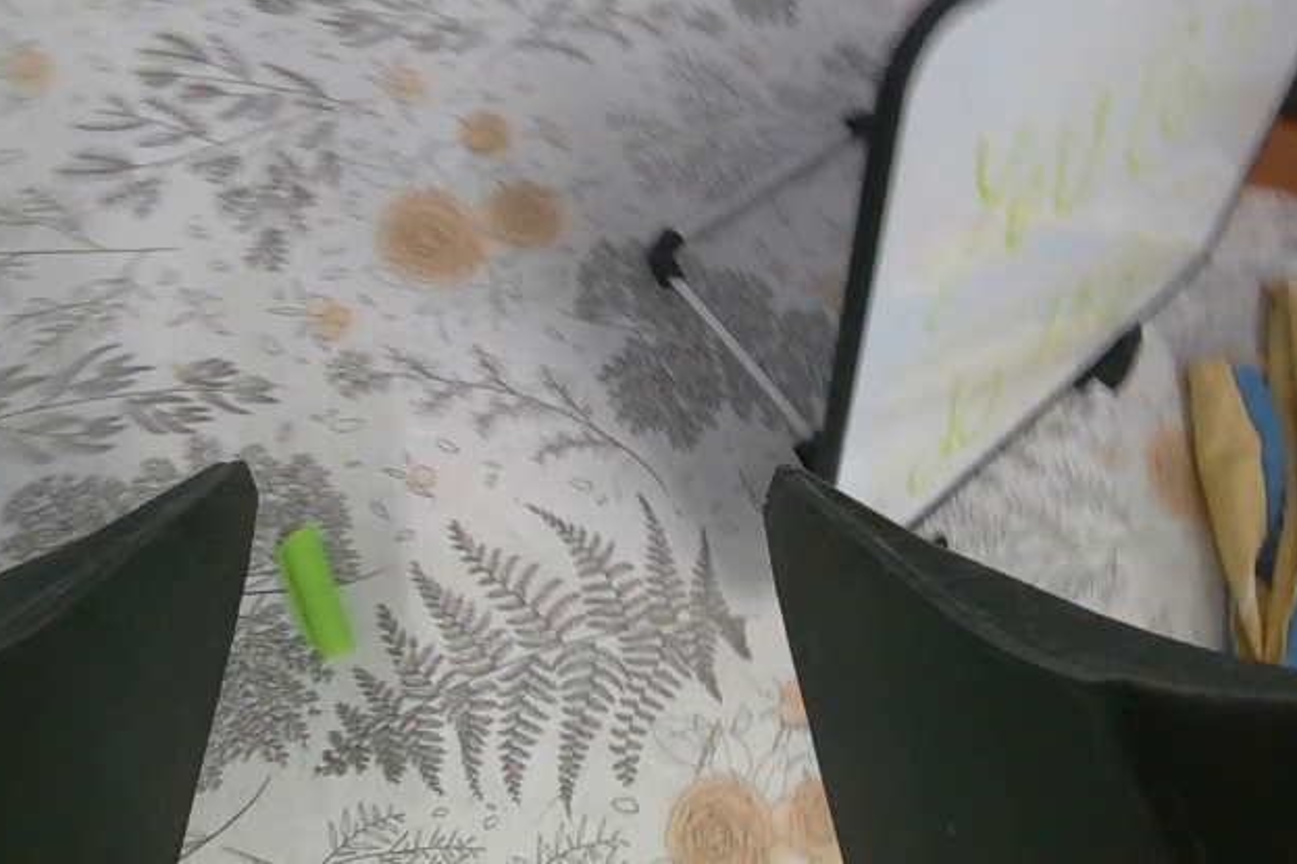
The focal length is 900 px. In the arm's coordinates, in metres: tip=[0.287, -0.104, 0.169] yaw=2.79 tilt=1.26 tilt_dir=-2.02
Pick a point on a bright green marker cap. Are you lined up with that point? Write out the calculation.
Bright green marker cap: at (304, 567)
Going straight down, the gripper lands at: (384, 605)
Error right in the image ≈ -0.027 m
Error up in the image ≈ 0.009 m
Image right, in the arm's axes = (cos(yaw), sin(yaw)) = (cos(2.79), sin(2.79)) = (-0.939, 0.344)
Image up, in the arm's axes = (-sin(yaw), cos(yaw)) = (-0.344, -0.939)
Move = error right * image right + error up * image up = -0.027 * (-0.939, 0.344) + 0.009 * (-0.344, -0.939) = (0.022, -0.018) m
New position = tip + move = (0.287, -0.104) + (0.022, -0.018) = (0.309, -0.122) m
Length of the move = sqrt(0.022^2 + (-0.018)^2) = 0.028 m
Lined up (within 0.02 m)? 0.028 >= 0.02, so no
